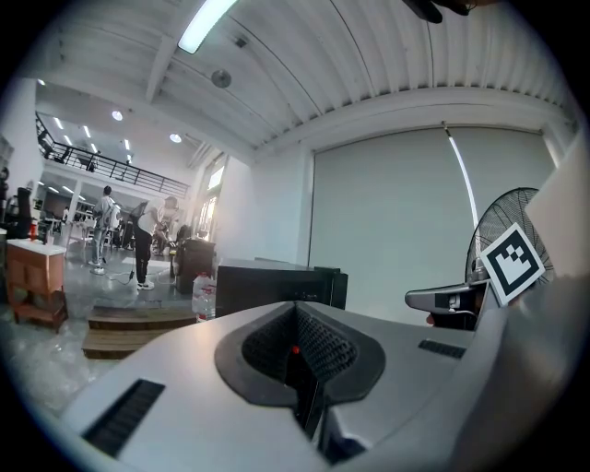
Are the camera and the spot at pixel (x=238, y=148) separated by more than 10 feet? Yes or no? no
the spot at pixel (x=348, y=171) further than 4.2 feet from cam
Yes or no? yes
What is the depth value of the spot at pixel (x=333, y=125), in feet? 5.1 feet
Is the spot at pixel (x=275, y=219) more remote from the camera than the spot at pixel (x=402, y=190)? Yes or no? yes
